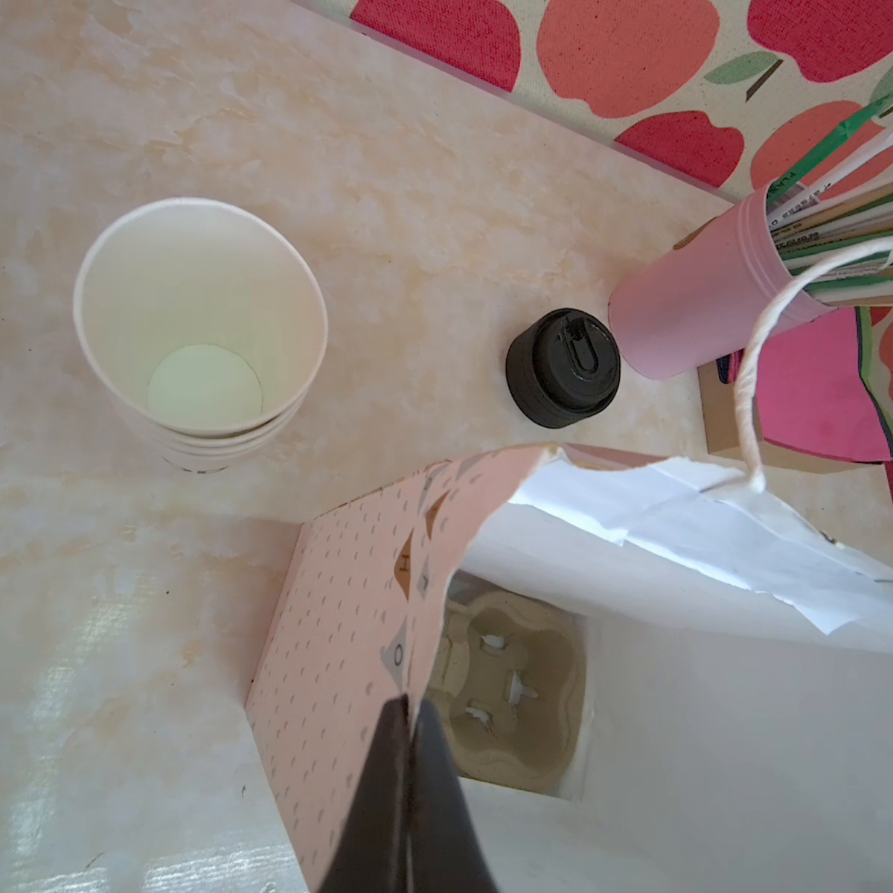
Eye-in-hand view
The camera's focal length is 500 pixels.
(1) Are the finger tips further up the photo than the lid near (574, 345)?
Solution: no
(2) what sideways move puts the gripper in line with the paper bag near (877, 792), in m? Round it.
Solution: right: 0.18 metres
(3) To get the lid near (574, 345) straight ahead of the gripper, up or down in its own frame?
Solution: down
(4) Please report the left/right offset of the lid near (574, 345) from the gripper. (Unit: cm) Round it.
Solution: right: 13 centimetres
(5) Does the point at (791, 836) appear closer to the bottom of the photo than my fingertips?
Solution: yes
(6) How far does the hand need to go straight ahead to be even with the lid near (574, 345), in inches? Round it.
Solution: 13 inches
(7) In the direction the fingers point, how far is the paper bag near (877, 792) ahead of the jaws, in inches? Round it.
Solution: 2 inches
